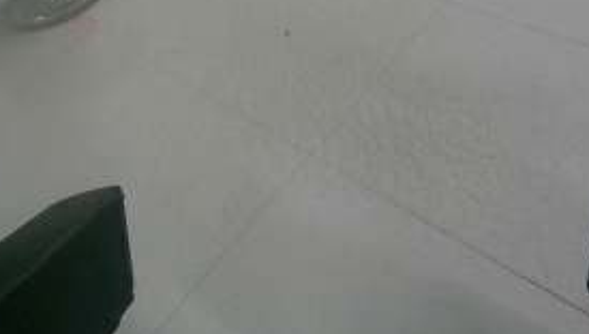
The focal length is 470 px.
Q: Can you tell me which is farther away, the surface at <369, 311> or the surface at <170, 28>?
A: The surface at <170, 28>, by depth.
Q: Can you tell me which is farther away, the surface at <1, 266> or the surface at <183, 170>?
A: The surface at <183, 170>, by depth.
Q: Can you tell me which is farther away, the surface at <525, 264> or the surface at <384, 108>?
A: The surface at <384, 108>, by depth.
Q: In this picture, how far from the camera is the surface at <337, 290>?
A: It's roughly 14.3 cm from the lens.
